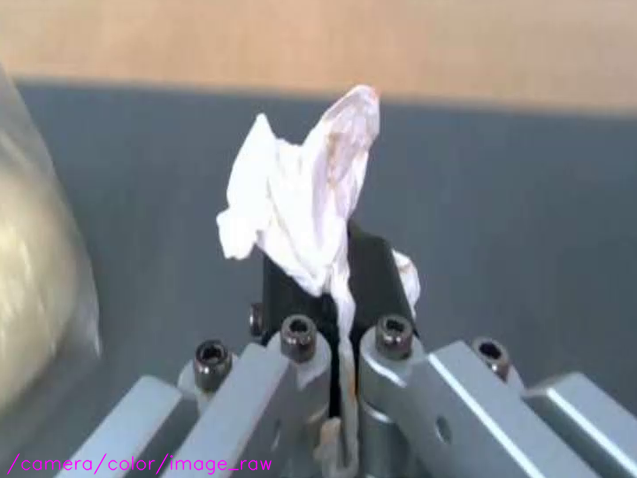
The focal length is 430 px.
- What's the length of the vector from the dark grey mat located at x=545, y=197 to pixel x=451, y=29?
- approximately 118 mm
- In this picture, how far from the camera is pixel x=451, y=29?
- approximately 293 mm
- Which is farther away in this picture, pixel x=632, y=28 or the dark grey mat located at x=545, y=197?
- pixel x=632, y=28
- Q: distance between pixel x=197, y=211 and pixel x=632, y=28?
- approximately 330 mm
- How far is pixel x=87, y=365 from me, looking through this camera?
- approximately 145 mm
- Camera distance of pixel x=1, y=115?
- approximately 133 mm
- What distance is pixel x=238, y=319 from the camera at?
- approximately 163 mm
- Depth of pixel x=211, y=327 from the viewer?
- approximately 160 mm
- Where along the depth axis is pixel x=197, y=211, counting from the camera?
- approximately 185 mm
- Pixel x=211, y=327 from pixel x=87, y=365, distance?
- approximately 44 mm
